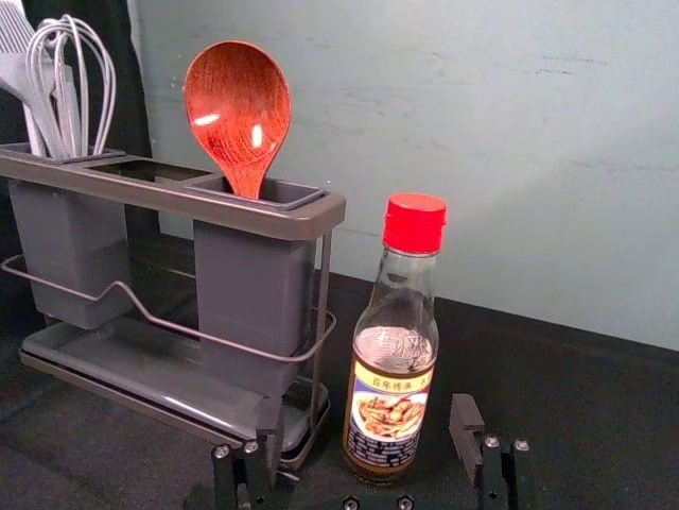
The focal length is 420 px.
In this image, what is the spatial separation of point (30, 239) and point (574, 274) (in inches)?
29.93

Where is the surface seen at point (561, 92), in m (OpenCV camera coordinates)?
(0.340, -0.249, 0.633)

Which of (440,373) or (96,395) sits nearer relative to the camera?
(96,395)

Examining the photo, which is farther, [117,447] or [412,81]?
[412,81]

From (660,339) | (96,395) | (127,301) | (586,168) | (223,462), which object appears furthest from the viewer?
(660,339)

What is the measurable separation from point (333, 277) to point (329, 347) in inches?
5.20

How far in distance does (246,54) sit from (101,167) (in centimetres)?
11.2

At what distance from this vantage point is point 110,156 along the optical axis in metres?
0.27

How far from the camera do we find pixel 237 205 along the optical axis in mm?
204

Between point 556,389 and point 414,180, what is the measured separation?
47.6cm

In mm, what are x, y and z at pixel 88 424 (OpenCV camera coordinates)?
(-164, 110, 271)

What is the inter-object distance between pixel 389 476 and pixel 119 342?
0.23 m

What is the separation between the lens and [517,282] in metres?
0.76

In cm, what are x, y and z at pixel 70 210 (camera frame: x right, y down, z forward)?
(-16.9, -2.8, 26.1)

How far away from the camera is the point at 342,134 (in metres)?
0.77

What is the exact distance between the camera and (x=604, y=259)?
0.70m

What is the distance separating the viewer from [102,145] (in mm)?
271

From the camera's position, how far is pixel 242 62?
234mm

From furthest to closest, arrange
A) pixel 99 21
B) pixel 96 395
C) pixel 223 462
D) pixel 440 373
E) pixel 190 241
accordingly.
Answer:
pixel 99 21 > pixel 190 241 > pixel 440 373 > pixel 96 395 > pixel 223 462

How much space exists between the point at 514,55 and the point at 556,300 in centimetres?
42.0

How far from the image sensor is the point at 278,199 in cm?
25.2

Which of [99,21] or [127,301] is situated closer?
[127,301]

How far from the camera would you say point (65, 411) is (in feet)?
0.92
